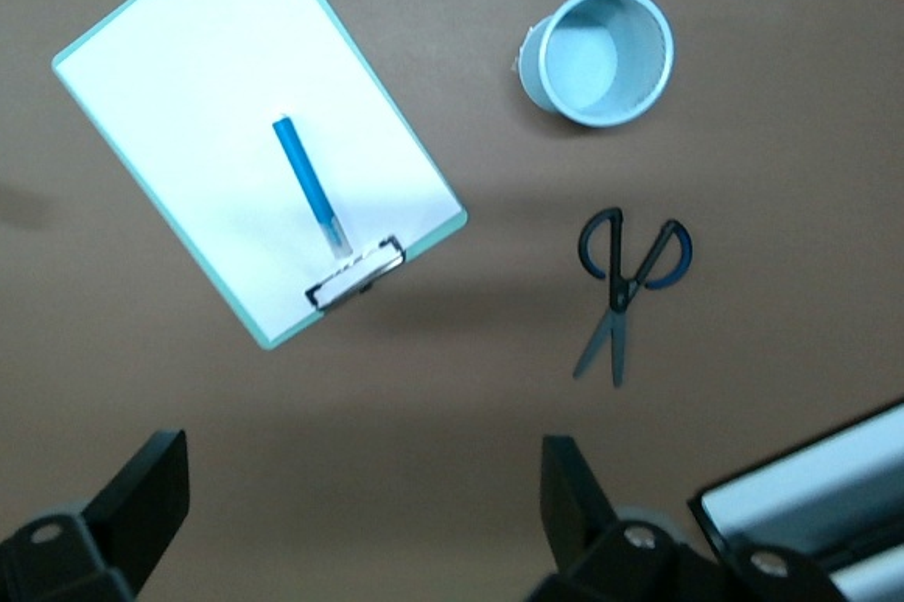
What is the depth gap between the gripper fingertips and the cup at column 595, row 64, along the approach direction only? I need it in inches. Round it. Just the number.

14

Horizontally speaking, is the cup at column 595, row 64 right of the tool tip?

yes

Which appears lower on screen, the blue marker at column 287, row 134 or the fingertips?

the fingertips

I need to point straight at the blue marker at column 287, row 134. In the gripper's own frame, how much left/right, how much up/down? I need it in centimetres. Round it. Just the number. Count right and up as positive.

-9, 10

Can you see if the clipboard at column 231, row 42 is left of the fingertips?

yes

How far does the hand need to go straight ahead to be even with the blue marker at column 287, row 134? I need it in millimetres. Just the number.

347

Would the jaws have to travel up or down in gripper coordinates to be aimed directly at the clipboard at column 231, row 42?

up

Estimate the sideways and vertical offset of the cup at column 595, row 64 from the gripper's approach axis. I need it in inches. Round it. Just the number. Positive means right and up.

7, 6

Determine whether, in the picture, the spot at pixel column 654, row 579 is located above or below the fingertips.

below

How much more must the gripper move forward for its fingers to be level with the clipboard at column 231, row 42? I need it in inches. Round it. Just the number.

14

